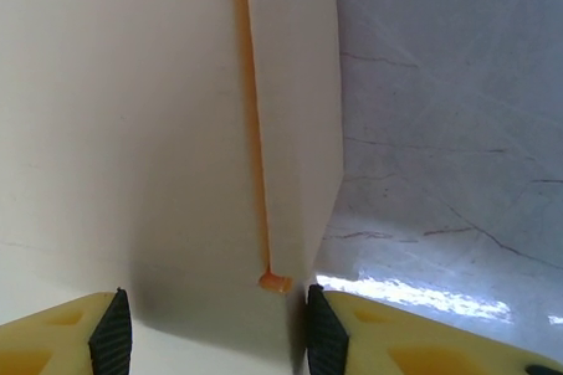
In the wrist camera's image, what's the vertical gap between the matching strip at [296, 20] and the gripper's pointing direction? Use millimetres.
Jog 56mm up.
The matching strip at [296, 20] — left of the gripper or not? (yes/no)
No.
